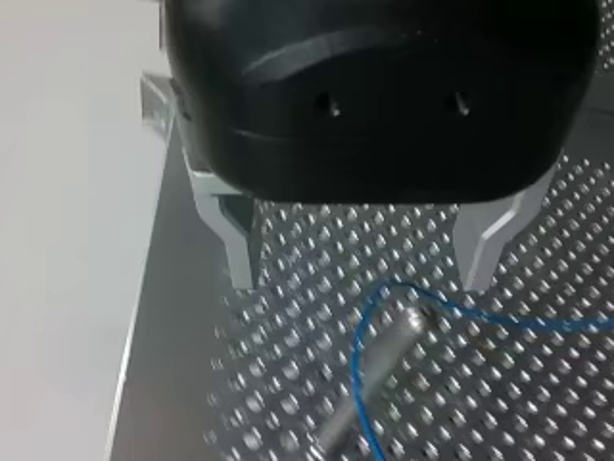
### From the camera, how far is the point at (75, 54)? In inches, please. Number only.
18.8

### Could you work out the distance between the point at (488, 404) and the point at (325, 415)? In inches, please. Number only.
4.1

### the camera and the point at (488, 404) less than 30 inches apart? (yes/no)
Yes

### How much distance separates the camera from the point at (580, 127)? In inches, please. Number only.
20.6

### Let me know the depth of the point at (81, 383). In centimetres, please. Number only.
32.2

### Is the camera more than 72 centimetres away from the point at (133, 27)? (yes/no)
No

